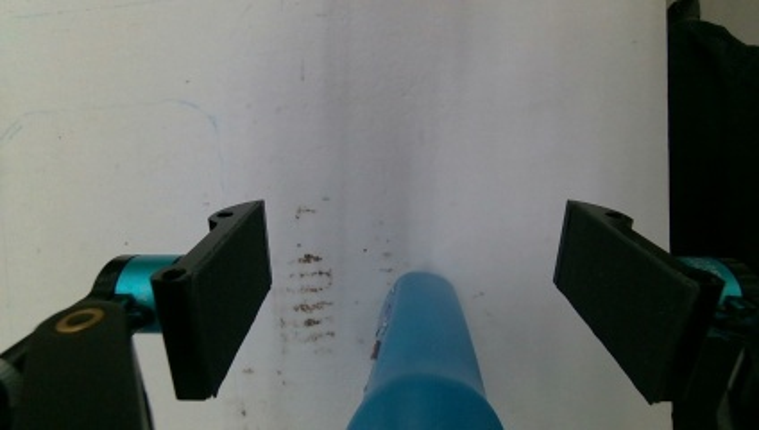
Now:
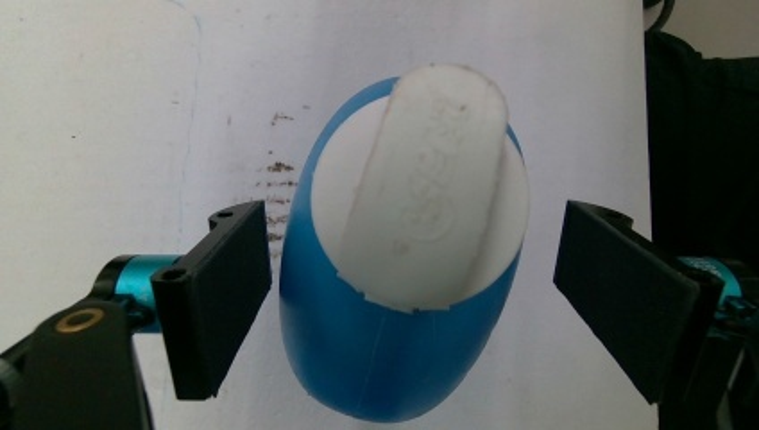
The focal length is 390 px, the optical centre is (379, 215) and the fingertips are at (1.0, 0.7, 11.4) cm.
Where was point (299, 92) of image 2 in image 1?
[318, 184]
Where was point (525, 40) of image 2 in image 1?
[537, 107]
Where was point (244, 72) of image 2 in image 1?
[264, 169]
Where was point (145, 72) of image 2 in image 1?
[175, 177]
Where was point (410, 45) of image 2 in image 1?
[421, 125]
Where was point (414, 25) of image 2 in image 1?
[423, 103]
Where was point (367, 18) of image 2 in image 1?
[376, 100]
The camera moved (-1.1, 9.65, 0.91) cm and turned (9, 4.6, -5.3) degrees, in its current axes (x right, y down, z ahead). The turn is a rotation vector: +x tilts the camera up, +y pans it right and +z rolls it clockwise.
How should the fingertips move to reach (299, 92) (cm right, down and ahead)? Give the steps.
Same point in image 1: (318, 184)
Lens distortion: small
Corrected for the turn = (318, 184) rotated by (-9, -4.6, 5.3) degrees = (286, 238)
Shift in y = 238 - 92 = 146 px
Pixels from centre = 238 - 215 = 23 px
Depth = (focal length * move down - pixels from centre * move ahead) / shift = (390 * 9.65 - 23 * 0.91) / 146 = (3763.5 - 20.93) / 146 = 3742.57 / 146 = 25.6 cm
Right of the camera = (x - centre x) * depth / focal length = (299 - 379) * 25.6 / 390 = -5.3 cm
Down from the camera = (y - centre y) * depth / focal length = (92 - 215) * 25.6 / 390 = -8.1 cm
From the fingertips = (right, down, depth) - fingertips = (-5.3, -8.1, 25.6) - (1.0, 0.7, 11.4) = (-6.3, -8.8, 14.2) cm
Between the fingers? no
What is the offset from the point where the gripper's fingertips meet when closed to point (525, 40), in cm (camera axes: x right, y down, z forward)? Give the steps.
Same point in image 1: (537, 107)
Lens distortion: small
Corrected for the turn = (537, 107) rotated by (-9, -4.6, 5.3) degrees = (504, 185)
Shift in y = 185 - 40 = 145 px
Pixels from centre = 185 - 215 = -30 px
Depth = (focal length * move down - pixels from centre * move ahead) / shift = (390 * 9.65 - (-30) * 0.91) / 145 = (3763.5 - (-27.3)) / 145 = 3790.8 / 145 = 26.1 cm
Right of the camera = (x - centre x) * depth / focal length = (525 - 379) * 26.1 / 390 = 9.8 cm
Down from the camera = (y - centre y) * depth / focal length = (40 - 215) * 26.1 / 390 = -11.7 cm
From the fingertips = (right, down, depth) - fingertips = (9.8, -11.7, 26.1) - (1.0, 0.7, 11.4) = (8.8, -12.4, 14.7) cm
Between the fingers? no
